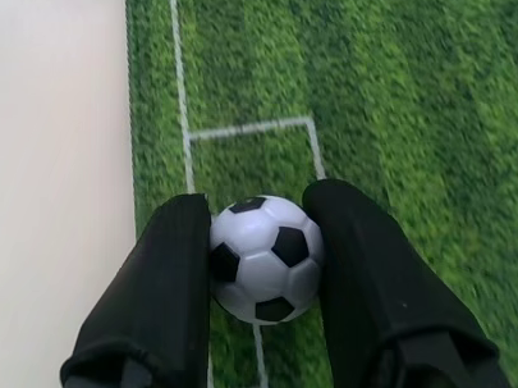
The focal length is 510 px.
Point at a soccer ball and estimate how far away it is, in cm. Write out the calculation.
Pixel: (267, 256)
Edges: (266, 196), (266, 324)
Size in pixels = 324 - 196 = 128 px
Real size ≈ 2.2 cm
Depth = focal length * real size / size in pixels = 510 * 2.2 / 128 = 8.8 cm
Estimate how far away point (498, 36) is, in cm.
12.5
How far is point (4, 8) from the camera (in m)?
0.147
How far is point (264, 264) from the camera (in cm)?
8.1
